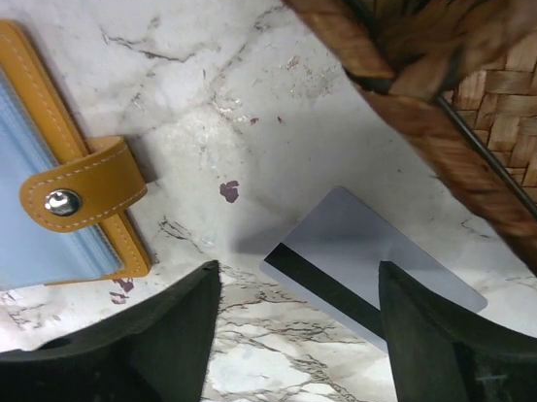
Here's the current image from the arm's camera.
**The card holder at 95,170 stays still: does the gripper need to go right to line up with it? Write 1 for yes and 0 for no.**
0

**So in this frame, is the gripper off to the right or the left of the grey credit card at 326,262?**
Left

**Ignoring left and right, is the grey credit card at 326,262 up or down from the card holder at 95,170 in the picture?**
Down

